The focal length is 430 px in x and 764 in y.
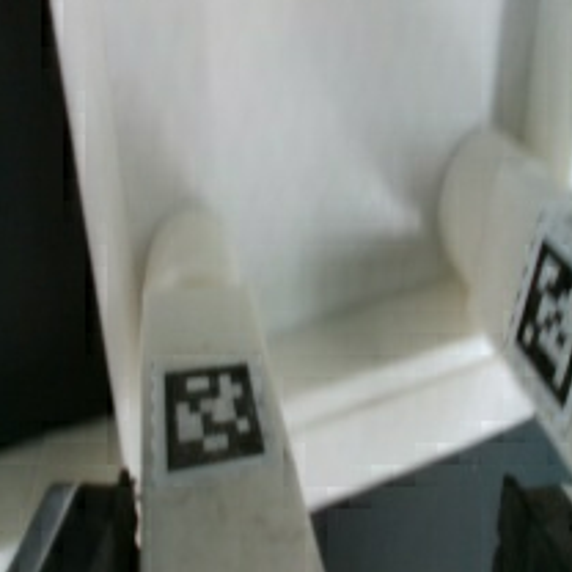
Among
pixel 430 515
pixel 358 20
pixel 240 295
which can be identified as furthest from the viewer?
pixel 430 515

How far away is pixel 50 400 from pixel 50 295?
0.079ft

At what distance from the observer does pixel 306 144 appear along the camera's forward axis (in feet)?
0.500

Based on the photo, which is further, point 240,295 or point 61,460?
point 61,460

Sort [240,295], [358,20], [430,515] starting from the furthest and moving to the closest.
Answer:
[430,515]
[358,20]
[240,295]

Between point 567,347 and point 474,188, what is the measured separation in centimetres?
4.7

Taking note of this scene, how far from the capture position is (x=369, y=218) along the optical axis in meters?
0.166

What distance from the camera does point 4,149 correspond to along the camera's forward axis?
0.132m

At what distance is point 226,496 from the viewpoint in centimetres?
8.6

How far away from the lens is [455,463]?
0.219 m

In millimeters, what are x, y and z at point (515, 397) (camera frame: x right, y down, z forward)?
(91, 25, 172)

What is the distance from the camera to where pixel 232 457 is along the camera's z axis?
0.299 feet

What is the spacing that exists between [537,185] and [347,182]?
0.199 feet

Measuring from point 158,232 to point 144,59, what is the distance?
32mm

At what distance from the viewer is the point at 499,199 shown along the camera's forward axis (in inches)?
5.55

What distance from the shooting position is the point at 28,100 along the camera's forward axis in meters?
0.130

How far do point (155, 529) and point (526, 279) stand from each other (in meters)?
0.110

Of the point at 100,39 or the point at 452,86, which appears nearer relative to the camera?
the point at 100,39

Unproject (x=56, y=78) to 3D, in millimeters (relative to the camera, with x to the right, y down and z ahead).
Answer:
(-69, -35, 131)

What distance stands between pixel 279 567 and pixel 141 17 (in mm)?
99

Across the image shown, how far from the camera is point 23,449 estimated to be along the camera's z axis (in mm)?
158

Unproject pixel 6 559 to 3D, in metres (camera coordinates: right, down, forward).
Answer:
(-0.088, 0.049, 0.137)
